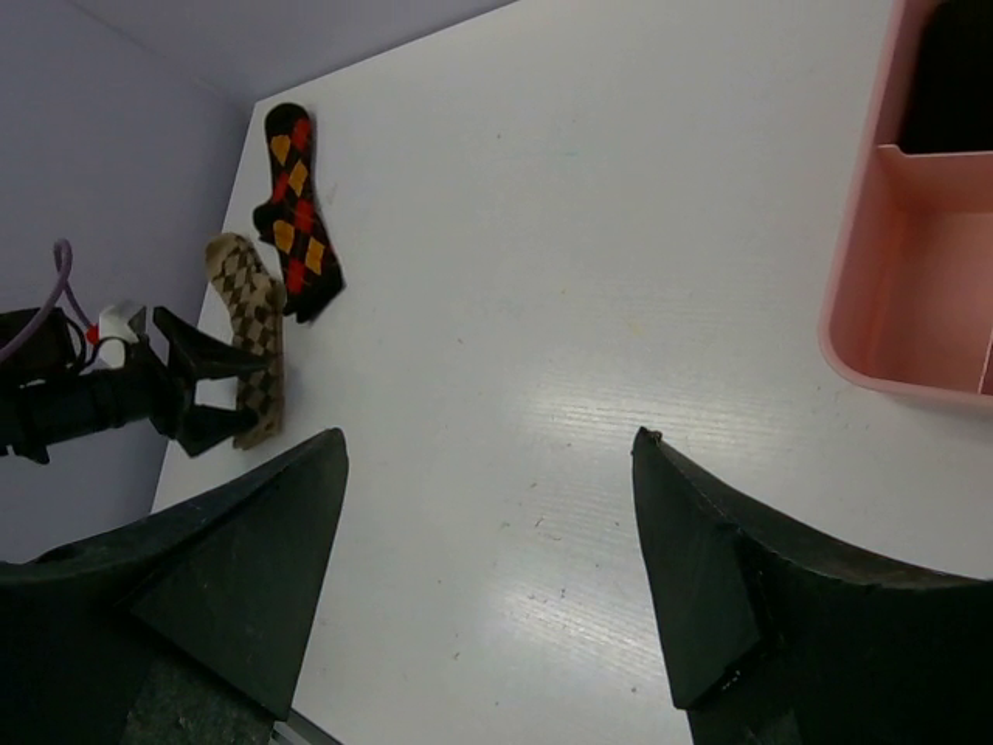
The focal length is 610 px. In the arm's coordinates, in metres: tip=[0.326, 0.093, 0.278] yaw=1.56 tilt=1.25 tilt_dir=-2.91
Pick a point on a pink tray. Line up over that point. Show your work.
Pink tray: at (908, 309)
Spot straight below the gripper: (782, 508)
Error right in the image ≈ 0.080 m
Error up in the image ≈ 0.104 m
Image right, in the arm's axes = (cos(yaw), sin(yaw)) = (cos(1.56), sin(1.56)) = (0.011, 1.000)
Image up, in the arm's axes = (-sin(yaw), cos(yaw)) = (-1.000, 0.011)
Move = error right * image right + error up * image up = 0.080 * (0.011, 1.000) + 0.104 * (-1.000, 0.011) = (-0.103, 0.081) m
Goal = tip + move = (0.326, 0.093) + (-0.103, 0.081) = (0.223, 0.174) m
Distance to move = sqrt((-0.103)^2 + 0.081^2) = 0.131 m
Lined up before moving (within 0.02 m)? 0.131 >= 0.02, so no
